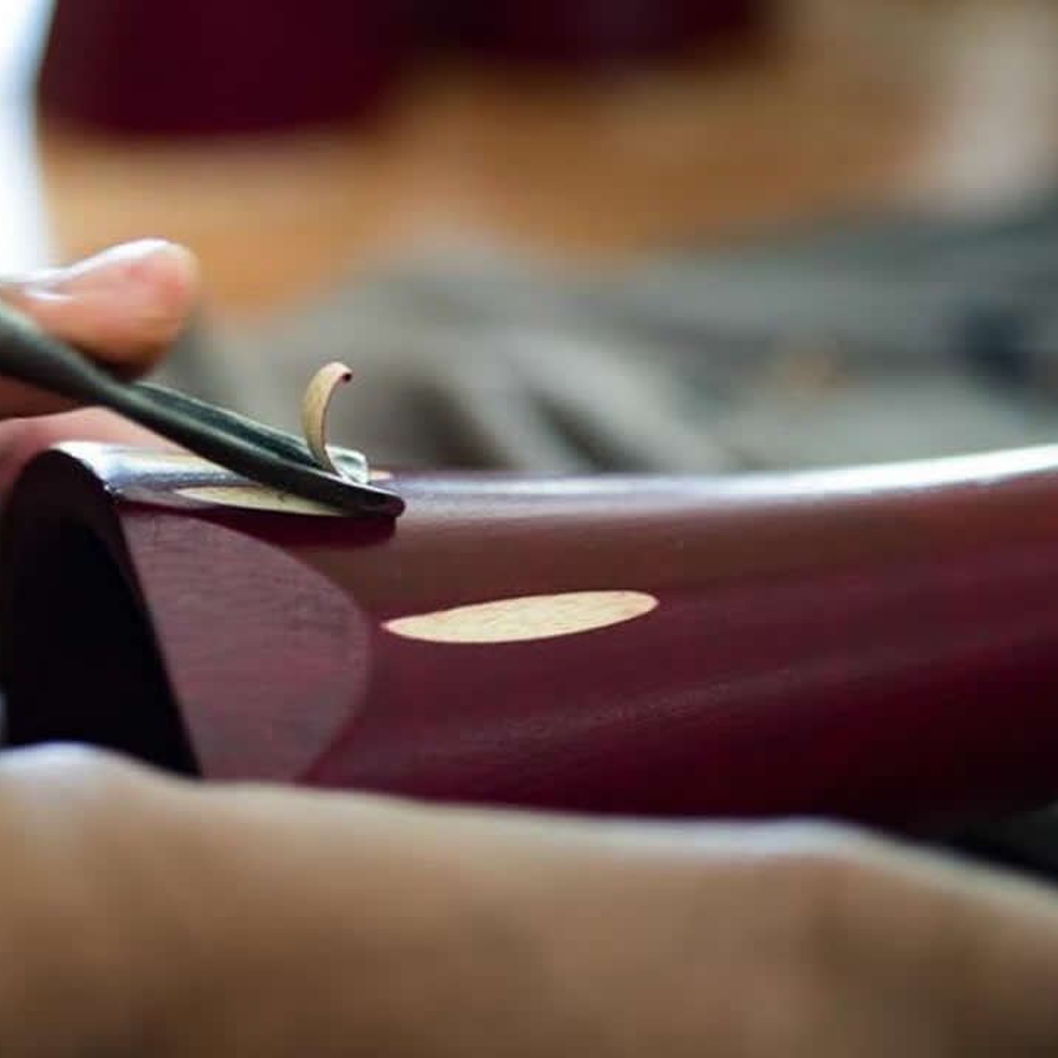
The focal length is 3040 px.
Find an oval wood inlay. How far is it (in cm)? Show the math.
Position in the image: (525, 617)
Endpoints: (385, 629), (659, 603)
Size in pixels = √((659 - 385)² + (629 - 603)²) = 275 px
True size ≈ 4.0 cm
Depth = focal length × true size / size in pixels = 3040 × 4.0 / 275 = 44.2 cm
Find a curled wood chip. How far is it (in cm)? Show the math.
Position in the image: (319, 410)
Endpoints: (319, 463), (326, 363)
Size in pixels = √((326 - 319)² + (463 - 363)²) = 100 px
True size ≈ 1.5 cm
Depth = focal length × true size / size in pixels = 3040 × 1.5 / 100 = 45.6 cm
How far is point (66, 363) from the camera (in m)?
0.44
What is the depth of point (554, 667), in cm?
43.7
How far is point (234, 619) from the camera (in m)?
0.42
